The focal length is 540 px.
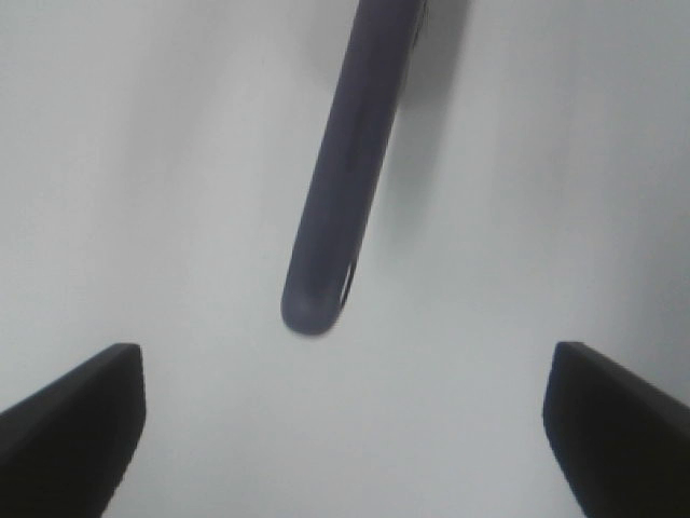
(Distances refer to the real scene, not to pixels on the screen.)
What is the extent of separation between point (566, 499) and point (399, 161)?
0.801 ft

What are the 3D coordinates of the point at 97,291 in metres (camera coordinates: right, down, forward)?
(-0.165, 0.035, 0.363)

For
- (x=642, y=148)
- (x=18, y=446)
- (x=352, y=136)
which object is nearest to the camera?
(x=18, y=446)

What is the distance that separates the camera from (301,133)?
0.352 meters

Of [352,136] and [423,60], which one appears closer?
[352,136]

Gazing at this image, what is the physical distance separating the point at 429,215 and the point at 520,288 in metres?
0.075

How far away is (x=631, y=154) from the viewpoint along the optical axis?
340 millimetres

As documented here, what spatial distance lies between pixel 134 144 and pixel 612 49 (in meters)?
0.311

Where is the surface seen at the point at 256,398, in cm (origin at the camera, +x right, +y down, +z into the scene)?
(-6.0, 10.6, 36.1)

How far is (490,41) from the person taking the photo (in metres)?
0.343

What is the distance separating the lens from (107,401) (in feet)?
0.335

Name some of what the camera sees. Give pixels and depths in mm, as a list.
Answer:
- brush [356,162]: 226 mm

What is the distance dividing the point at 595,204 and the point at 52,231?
1.161 ft

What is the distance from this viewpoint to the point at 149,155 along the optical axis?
1.171ft

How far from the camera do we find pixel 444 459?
356 mm

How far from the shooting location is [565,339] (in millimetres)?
348

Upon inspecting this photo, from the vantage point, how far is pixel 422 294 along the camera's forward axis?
351mm
